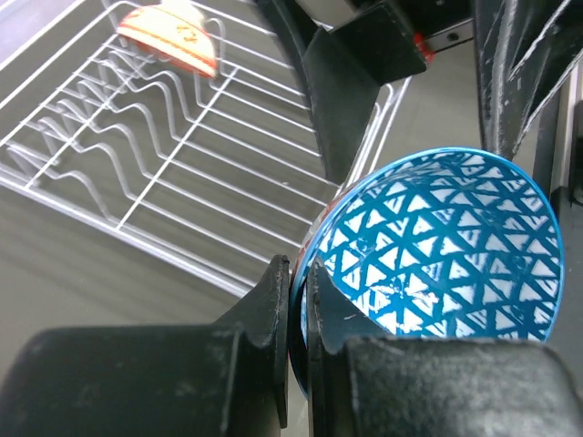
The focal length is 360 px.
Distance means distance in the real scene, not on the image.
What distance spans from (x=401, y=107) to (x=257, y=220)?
0.27 m

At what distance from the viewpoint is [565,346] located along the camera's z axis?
0.39 metres

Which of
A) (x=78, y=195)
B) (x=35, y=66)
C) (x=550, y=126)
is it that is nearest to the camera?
(x=78, y=195)

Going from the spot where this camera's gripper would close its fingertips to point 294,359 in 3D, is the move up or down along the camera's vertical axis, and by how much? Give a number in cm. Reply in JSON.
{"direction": "down", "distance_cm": 2.6}

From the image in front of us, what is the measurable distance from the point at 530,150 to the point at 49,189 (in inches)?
24.71

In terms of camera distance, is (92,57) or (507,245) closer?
(507,245)

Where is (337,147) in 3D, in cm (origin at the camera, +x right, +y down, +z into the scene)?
(2.5, -4.3, 21.4)

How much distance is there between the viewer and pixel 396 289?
17.1cm

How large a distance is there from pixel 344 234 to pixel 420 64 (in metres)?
0.12

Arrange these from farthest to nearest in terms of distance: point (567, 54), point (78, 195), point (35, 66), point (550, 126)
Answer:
point (550, 126), point (35, 66), point (78, 195), point (567, 54)

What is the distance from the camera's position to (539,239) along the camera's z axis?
0.481 feet

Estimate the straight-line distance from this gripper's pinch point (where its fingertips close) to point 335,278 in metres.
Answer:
0.02

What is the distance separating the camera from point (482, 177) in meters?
0.14

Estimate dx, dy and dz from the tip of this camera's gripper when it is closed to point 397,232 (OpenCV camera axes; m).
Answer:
(0.046, -0.013, 0.016)

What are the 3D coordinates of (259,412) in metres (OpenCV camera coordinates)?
(-0.006, 0.030, 0.055)

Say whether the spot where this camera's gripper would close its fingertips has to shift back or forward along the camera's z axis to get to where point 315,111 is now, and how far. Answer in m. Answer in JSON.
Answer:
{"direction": "forward", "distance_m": 0.056}

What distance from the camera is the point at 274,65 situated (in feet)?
1.68

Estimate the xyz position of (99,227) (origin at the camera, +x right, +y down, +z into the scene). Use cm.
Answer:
(-21.3, 0.9, 38.4)

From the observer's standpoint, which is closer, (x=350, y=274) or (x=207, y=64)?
(x=350, y=274)

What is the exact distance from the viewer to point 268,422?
6.4cm

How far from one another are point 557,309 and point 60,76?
562 mm

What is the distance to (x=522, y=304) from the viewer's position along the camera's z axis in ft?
0.51

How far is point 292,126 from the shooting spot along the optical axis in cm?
46.7

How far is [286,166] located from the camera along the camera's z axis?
44.1 centimetres

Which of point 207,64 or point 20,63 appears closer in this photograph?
point 207,64

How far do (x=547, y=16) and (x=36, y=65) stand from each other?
55.6cm

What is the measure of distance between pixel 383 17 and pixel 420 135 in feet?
1.08
